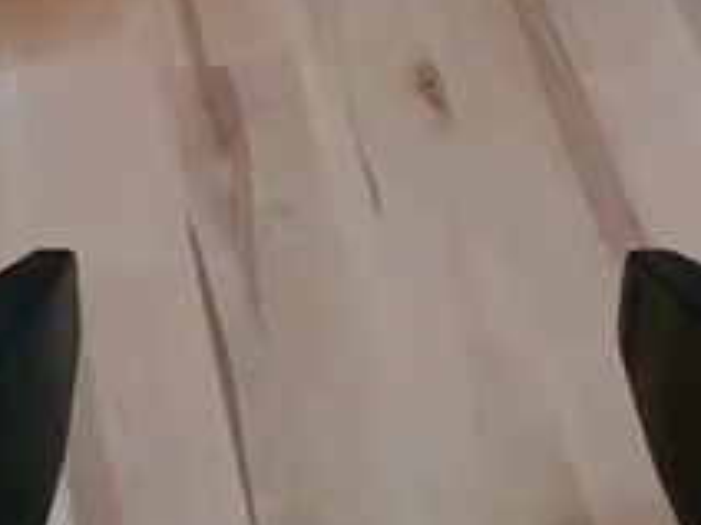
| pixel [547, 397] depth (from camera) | 30.6 cm. |
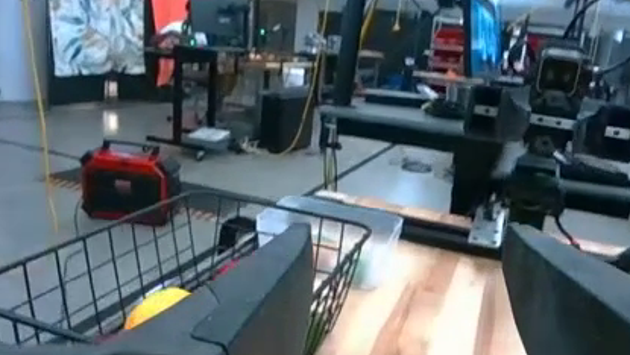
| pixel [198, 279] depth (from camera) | 60.2 cm. |
